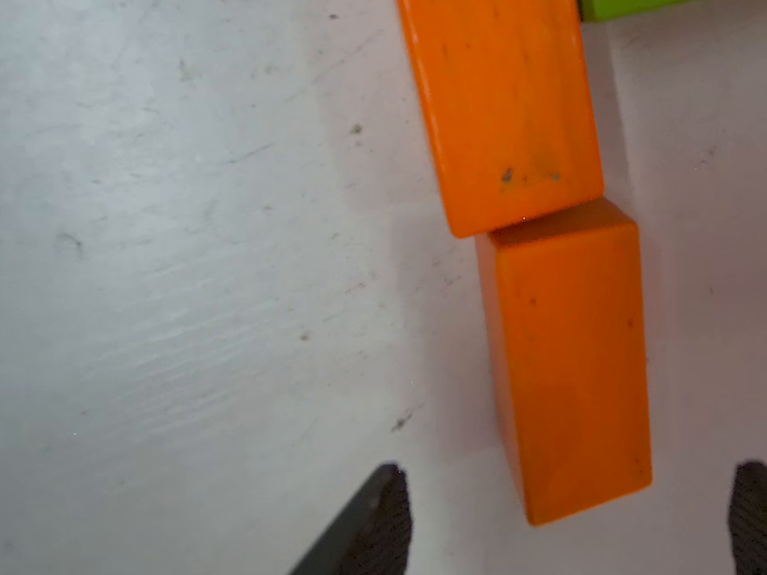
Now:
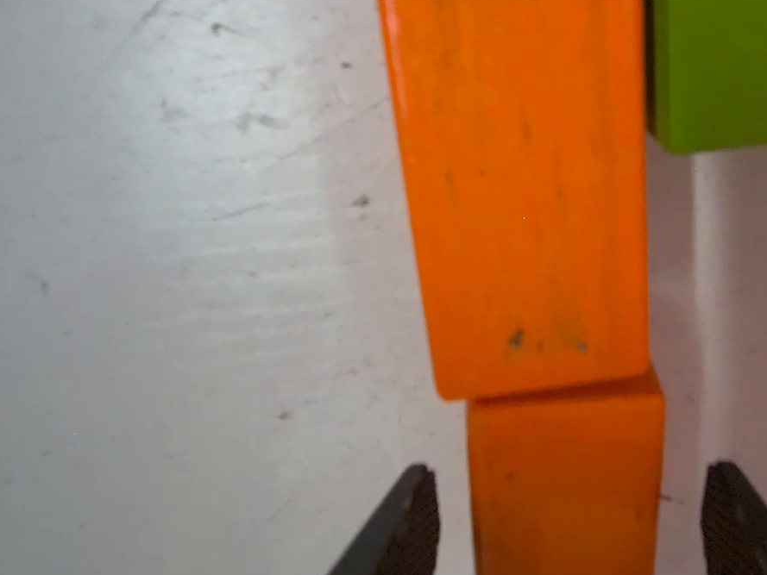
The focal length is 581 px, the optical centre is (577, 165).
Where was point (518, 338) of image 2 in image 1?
[508, 175]
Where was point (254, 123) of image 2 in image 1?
[260, 73]
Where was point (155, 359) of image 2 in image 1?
[185, 300]
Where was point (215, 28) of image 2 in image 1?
out of view
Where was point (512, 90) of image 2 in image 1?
out of view
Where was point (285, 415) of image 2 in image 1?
[305, 336]
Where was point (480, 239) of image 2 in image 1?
[472, 98]
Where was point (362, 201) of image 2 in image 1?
[356, 129]
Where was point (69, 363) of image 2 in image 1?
[104, 317]
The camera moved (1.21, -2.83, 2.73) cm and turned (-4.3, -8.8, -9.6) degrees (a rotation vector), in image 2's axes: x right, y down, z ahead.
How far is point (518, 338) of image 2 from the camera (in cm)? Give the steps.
In image 1: (508, 175)
Lens distortion: small, but non-square pixels can throw off triangulation
Depth by eye ≈ 7.7 cm
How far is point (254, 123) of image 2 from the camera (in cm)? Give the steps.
In image 1: (260, 73)
Lens distortion: small
With the camera's turn undone = (260, 73) rotated by (4.3, 8.8, 9.6) degrees = (385, -7)
Parallax in x = 385 − 254 = 131 px
Pixels from centre = 385 − 577 = -192 px
Depth = (focal length × move right − pixels from centre × move ahead) / parallax = (581 × 1.21 − (-192) × 2.73) / 131 = (703.01 − (-524.16)) / 131 = 1227.17 / 131 = 9.4 cm
